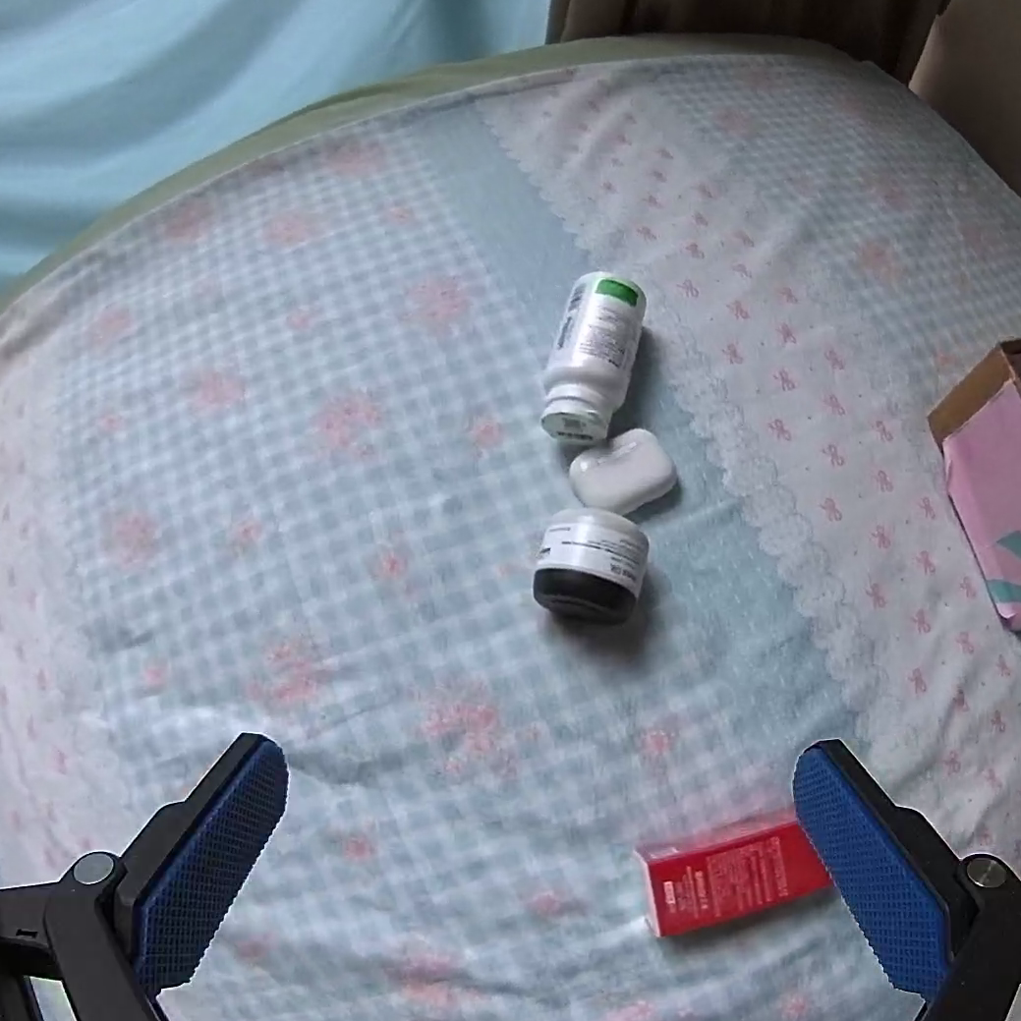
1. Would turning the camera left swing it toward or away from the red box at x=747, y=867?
Away from
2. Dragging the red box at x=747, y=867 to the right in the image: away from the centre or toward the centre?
Away from the centre
